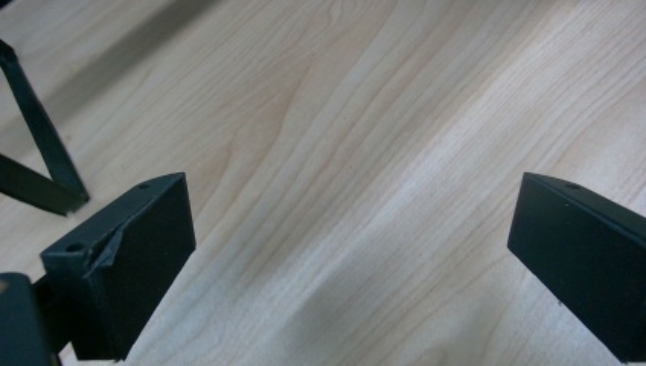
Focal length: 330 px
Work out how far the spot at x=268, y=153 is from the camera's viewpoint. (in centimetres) Somewhere near 18.3 cm.
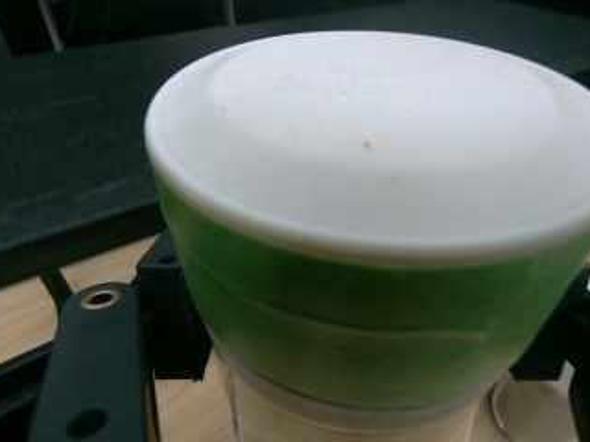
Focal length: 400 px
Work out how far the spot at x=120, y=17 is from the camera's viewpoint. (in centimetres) Somewhere near 176.1 cm.
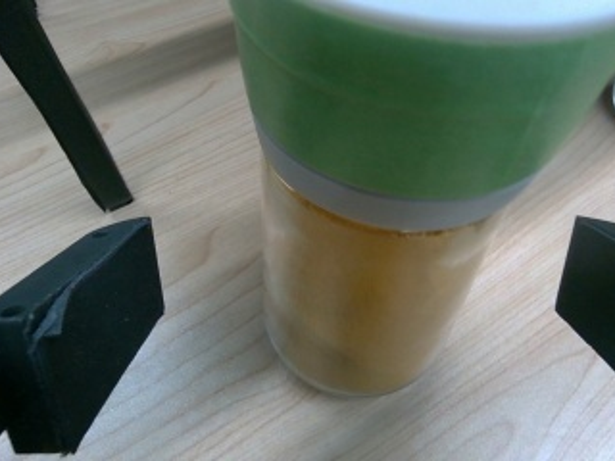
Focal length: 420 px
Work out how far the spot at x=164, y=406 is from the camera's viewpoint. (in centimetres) Somewhere near 13.9 cm.
